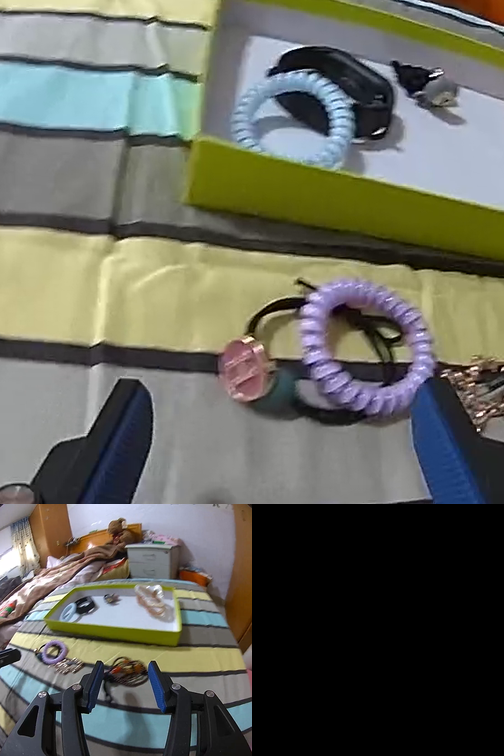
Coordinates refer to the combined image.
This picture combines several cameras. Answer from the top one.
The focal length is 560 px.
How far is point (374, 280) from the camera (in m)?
0.219
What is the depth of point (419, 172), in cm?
26.5
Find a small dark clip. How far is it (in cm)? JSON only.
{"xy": [425, 82], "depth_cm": 29.7}
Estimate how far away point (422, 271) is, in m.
0.228
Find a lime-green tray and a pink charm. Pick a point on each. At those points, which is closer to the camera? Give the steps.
Lime-green tray: at (425, 225), depth ≈ 22.3 cm
Pink charm: at (245, 368), depth ≈ 17.0 cm
Compare the depths: 17.0 < 22.3
Closer to the camera: pink charm
